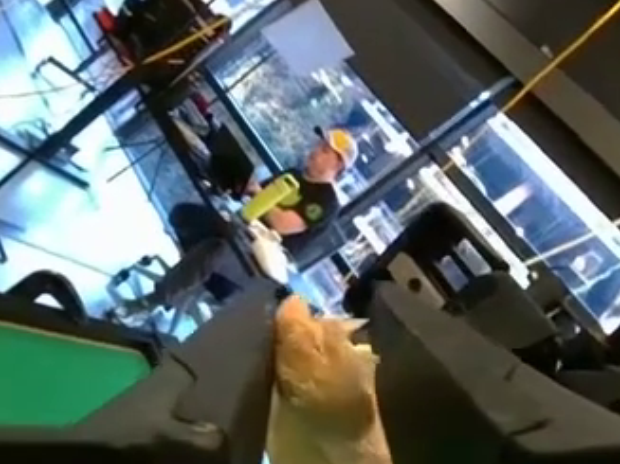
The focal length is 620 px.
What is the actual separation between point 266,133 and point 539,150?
4.626ft

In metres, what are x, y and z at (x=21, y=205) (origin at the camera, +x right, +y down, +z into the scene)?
(-1.175, -0.107, 2.402)

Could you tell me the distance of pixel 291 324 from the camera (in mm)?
101

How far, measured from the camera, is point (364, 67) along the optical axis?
131.58 inches

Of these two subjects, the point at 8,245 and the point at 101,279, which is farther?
the point at 101,279

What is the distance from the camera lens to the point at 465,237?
0.223 meters

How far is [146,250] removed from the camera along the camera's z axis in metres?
3.132

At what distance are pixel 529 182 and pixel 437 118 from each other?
0.556m

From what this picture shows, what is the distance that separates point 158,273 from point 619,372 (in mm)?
2862

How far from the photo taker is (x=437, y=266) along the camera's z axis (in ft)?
0.732

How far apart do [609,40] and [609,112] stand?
0.361 m

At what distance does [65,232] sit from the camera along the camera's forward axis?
2.594 m

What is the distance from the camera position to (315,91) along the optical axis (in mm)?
3376

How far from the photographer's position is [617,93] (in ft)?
9.437

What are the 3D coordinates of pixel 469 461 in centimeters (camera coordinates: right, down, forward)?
(1.8, 2.6, 7.2)

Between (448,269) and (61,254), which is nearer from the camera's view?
(448,269)

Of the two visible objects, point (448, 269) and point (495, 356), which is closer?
point (495, 356)

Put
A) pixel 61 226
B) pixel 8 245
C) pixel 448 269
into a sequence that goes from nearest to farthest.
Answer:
pixel 448 269 < pixel 8 245 < pixel 61 226

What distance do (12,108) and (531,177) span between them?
8.297 feet

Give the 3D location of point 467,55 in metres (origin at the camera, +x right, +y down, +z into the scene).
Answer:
(0.801, -0.908, 3.192)

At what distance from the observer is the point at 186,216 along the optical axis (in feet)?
8.031

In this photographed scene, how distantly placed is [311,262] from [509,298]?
8.861ft

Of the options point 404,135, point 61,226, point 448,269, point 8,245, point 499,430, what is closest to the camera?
point 499,430
